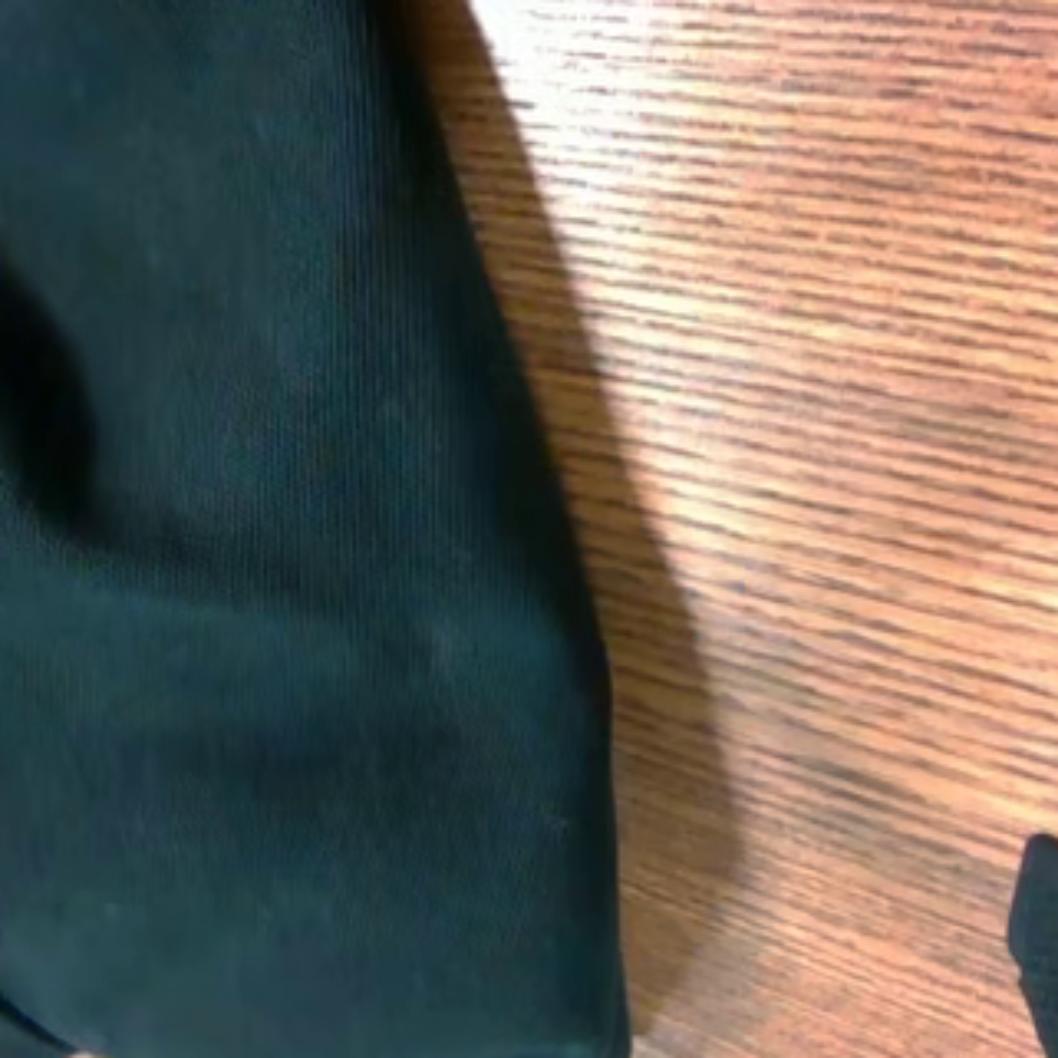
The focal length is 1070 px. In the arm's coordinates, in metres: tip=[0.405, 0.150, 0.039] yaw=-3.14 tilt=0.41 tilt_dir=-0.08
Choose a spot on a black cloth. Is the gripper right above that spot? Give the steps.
Black cloth: at (24, 505)
Where the gripper would land: (681, 625)
Gap right in the image: about -0.091 m
Gap up in the image: about 0.008 m
Image right, in the arm's axes = (cos(yaw), sin(yaw)) = (cos(-3.14), sin(-3.14)) = (-1.000, -0.002)
Image up, in the arm's axes = (-sin(yaw), cos(yaw)) = (0.002, -1.000)
Move = gap right * image right + gap up * image up = -0.091 * (-1.000, -0.002) + 0.008 * (0.002, -1.000) = (0.091, -0.008) m
Goal = tip + move = (0.405, 0.150) + (0.091, -0.008) = (0.496, 0.142) m
Distance to move = sqrt(0.091^2 + (-0.008)^2) = 0.091 m
Lined up (within 0.02 m)? 0.091 >= 0.02, so no
